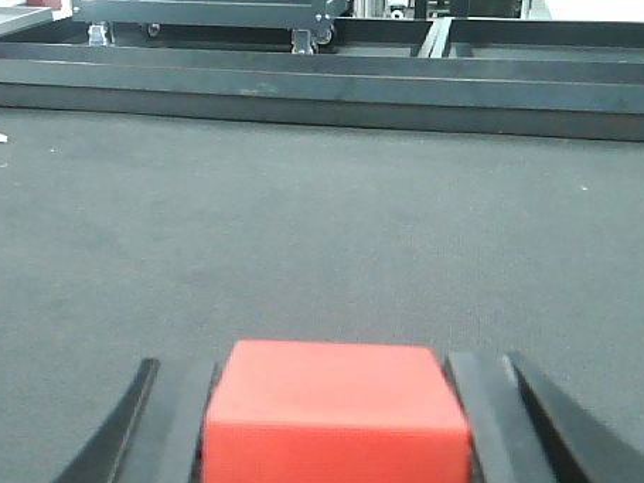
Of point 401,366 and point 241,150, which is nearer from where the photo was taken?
point 401,366

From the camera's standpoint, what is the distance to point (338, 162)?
91.1cm

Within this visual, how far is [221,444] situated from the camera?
3.43 inches

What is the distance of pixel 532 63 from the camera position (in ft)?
3.824

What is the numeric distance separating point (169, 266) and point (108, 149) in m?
0.350

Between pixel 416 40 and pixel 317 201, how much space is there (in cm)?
116.0

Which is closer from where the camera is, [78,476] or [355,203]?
[78,476]

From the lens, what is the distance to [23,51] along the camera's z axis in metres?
1.334

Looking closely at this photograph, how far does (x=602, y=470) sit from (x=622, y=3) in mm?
2345

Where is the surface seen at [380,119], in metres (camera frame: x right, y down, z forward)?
(0.085, -0.177, 1.011)

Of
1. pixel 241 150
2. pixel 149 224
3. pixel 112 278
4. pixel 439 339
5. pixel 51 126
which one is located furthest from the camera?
pixel 51 126

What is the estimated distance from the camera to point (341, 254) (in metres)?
0.697

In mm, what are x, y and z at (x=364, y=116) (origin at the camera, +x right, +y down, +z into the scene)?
(62, -182, 1014)

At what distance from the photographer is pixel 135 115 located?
109.1cm

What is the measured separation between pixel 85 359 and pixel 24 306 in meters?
0.107

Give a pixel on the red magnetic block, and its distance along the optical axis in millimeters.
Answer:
[330,455], 87 millimeters

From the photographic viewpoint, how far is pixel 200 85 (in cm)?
104.5

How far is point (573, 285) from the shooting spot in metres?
0.637
